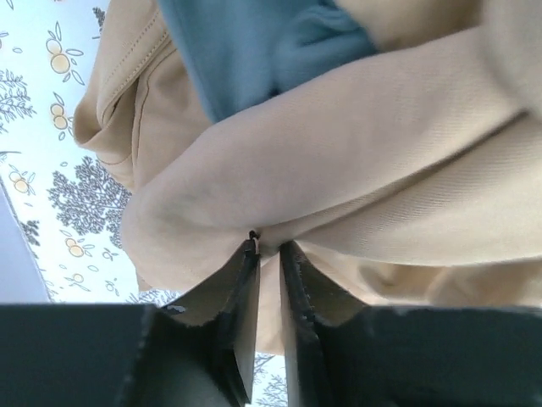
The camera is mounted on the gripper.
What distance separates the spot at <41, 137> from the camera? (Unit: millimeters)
The camera is 224 mm from the spot at <41, 137>.

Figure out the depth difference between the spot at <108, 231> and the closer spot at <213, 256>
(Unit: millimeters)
87 mm.

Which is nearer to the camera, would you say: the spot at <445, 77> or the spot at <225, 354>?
The nearer one is the spot at <225, 354>.

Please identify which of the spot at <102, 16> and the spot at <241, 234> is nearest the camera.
The spot at <241, 234>, it seems.

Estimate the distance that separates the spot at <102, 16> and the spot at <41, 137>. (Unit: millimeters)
92 mm

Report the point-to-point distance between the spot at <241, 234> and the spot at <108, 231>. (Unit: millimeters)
Looks like 149 mm.

